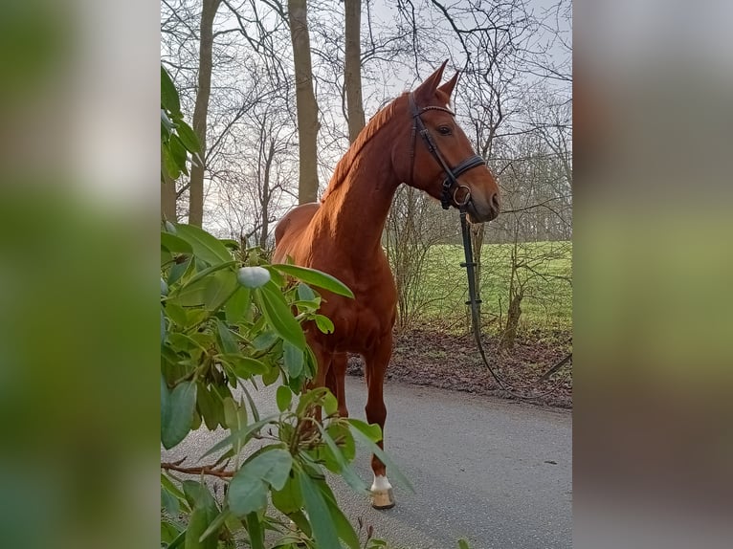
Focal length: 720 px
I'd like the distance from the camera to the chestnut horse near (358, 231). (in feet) 10.8
